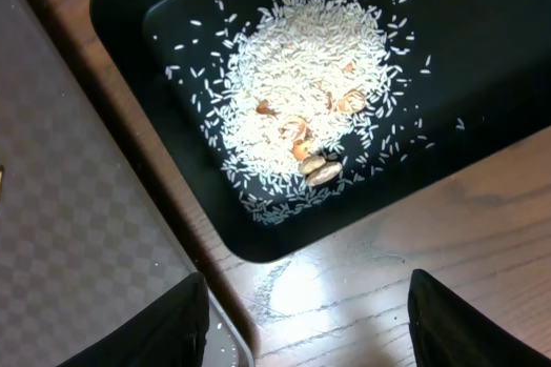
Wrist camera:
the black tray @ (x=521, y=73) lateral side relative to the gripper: right
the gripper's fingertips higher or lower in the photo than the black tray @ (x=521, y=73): lower
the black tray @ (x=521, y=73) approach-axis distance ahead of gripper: 16.0 cm
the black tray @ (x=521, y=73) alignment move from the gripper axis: right by 14.3 cm, up by 4.0 cm
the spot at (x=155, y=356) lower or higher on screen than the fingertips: lower
